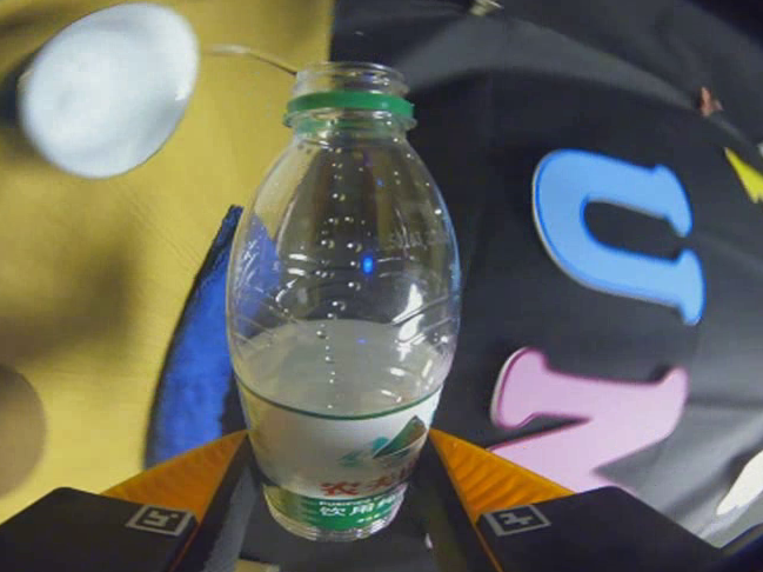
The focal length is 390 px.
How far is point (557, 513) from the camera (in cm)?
7.2
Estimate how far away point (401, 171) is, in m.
0.087
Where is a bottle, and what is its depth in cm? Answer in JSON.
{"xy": [342, 280], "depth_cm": 8.6}
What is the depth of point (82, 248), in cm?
15.5
